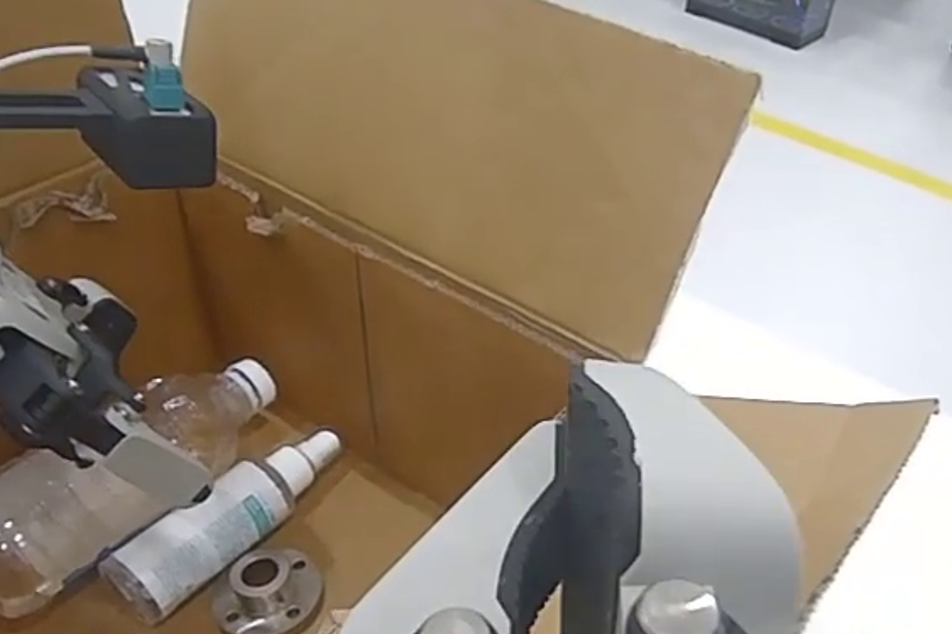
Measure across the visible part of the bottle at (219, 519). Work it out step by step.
True span ~ 13.5 cm
Opposite edges: (124, 596), (329, 431)
Span in the image = sqrt((329 - 124)**2 + (596 - 431)**2) = 263 px
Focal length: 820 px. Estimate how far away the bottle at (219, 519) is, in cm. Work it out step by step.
Distance from the camera = focal length * true span / span in the image = 820 * 13.5 / 263 = 42.1 cm
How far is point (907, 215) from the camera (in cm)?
202.5
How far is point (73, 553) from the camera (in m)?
0.40
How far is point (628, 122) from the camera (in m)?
0.33
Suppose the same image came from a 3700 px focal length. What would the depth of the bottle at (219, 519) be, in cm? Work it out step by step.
Distance from the camera = focal length * true span / span in the image = 3700 * 13.5 / 263 = 189.9 cm
